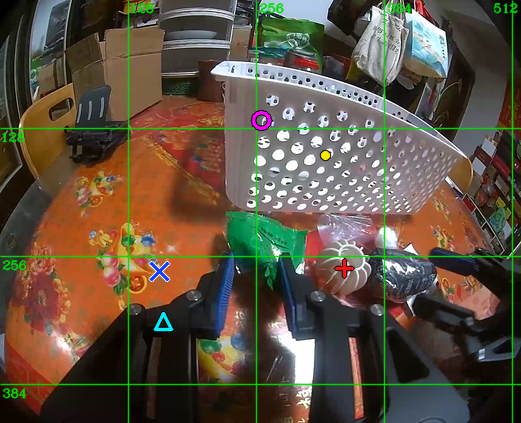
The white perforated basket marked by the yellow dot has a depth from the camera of 0.137 meters.
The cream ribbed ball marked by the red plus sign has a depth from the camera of 0.123 meters.
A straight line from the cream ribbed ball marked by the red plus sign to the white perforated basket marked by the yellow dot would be 0.081 meters long.
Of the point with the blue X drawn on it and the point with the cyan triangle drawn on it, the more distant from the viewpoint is the point with the blue X drawn on it.
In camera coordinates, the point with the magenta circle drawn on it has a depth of 0.117 meters.
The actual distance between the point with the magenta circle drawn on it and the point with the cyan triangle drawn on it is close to 0.118 meters.
